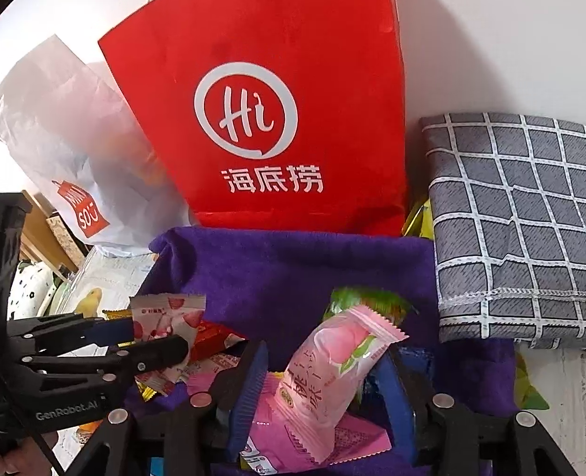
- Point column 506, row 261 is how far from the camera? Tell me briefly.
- Approximately 16.3 cm.
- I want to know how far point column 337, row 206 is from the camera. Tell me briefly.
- Around 24.6 cm.
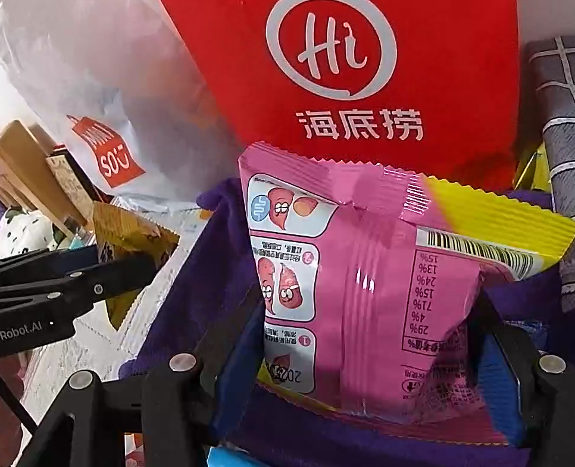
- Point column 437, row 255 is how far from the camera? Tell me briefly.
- Approximately 8.2 cm.
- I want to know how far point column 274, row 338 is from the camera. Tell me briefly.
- Around 10.1 cm.
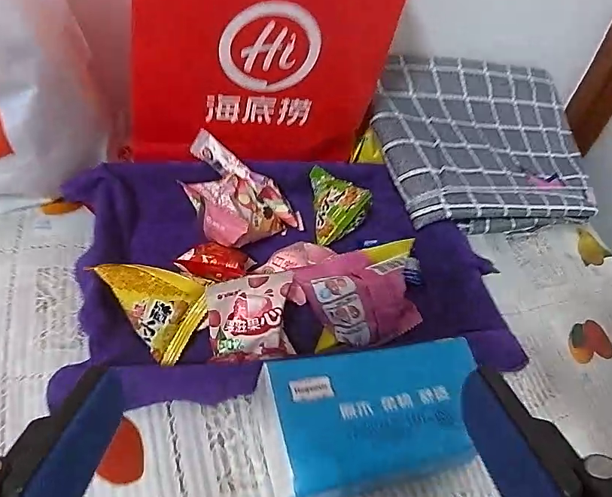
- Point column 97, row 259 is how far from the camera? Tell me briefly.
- Approximately 33.1 cm.
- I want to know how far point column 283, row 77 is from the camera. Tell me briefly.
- Around 38.2 cm.
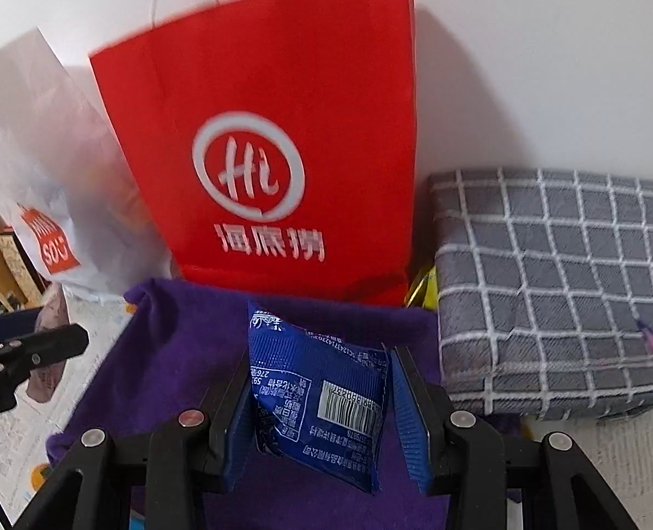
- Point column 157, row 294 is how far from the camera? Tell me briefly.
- Approximately 31.3 cm.
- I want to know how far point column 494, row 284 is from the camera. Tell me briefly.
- Around 23.8 cm.
